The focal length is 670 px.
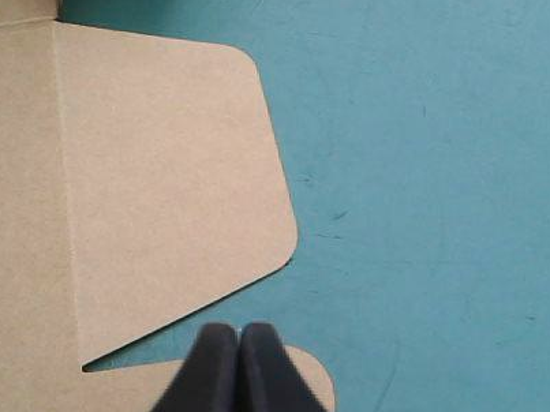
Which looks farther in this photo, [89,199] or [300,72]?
[300,72]

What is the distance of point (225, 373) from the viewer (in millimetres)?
98

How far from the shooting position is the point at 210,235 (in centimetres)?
29.2

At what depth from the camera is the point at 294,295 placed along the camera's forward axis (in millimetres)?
284

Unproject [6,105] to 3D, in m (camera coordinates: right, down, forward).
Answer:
(-0.125, -0.047, 0.307)

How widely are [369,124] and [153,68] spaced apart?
0.356 ft

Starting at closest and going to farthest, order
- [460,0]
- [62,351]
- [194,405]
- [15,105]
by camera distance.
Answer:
[194,405] → [62,351] → [15,105] → [460,0]

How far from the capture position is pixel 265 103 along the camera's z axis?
1.071 ft

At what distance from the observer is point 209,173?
305 mm

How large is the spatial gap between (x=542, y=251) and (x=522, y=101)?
80mm

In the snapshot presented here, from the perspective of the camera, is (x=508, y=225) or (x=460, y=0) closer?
(x=508, y=225)

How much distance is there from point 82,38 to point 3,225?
10.7cm

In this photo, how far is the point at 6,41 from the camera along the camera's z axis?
0.324m

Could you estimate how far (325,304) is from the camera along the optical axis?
0.284 metres

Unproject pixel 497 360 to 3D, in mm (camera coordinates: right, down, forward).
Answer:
(89, 62, 281)

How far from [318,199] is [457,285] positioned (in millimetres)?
69

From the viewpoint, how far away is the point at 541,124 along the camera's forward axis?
1.101ft

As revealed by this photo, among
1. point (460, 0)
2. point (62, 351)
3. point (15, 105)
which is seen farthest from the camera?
point (460, 0)

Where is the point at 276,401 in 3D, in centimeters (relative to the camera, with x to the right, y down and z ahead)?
(0.0, 2.6, 9.1)

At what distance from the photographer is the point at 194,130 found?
1.032 ft

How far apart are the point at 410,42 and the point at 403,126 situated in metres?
0.052

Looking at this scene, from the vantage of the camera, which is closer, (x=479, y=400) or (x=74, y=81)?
(x=479, y=400)

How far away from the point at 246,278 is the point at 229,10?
0.149 meters
